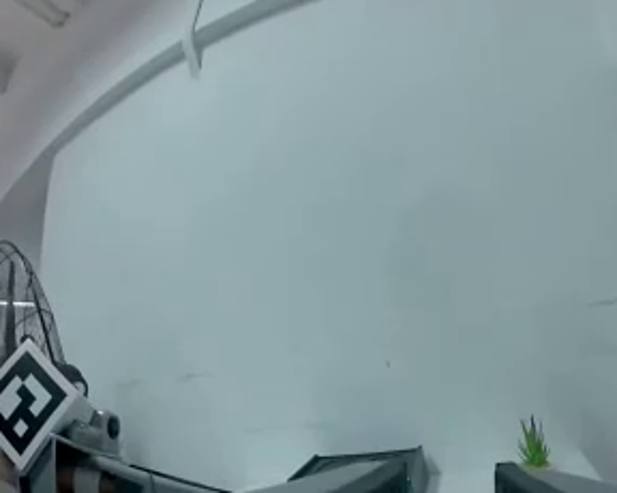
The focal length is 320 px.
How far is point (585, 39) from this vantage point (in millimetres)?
592

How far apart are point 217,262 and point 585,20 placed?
47.88 inches

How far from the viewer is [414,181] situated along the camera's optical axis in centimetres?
72.0

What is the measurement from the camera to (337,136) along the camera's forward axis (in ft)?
2.798

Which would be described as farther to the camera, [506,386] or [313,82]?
[313,82]

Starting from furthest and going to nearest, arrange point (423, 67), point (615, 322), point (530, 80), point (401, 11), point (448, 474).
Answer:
1. point (401, 11)
2. point (423, 67)
3. point (530, 80)
4. point (448, 474)
5. point (615, 322)

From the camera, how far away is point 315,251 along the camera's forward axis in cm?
80.2

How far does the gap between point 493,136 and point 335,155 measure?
38.8 centimetres

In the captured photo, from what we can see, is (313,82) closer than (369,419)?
No

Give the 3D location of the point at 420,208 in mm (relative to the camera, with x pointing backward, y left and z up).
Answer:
(-697, -240, 89)

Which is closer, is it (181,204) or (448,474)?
(448,474)

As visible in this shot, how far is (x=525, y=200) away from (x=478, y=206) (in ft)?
0.347

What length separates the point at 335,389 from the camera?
2.314 feet

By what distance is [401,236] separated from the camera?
70.4 centimetres

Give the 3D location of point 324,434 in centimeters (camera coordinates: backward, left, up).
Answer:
(-69.7, -1.0, -42.7)

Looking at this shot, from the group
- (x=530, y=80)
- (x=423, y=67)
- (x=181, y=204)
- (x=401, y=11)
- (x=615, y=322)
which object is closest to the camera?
(x=615, y=322)

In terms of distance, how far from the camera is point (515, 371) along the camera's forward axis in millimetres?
516

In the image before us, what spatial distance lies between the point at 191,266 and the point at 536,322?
0.921 m

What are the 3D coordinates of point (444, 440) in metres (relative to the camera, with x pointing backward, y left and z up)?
(-0.557, -0.255, -0.406)

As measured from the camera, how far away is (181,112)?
3.981 feet

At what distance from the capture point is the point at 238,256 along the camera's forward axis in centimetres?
91.8

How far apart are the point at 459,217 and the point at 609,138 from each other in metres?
0.414

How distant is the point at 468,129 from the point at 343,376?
64.0cm
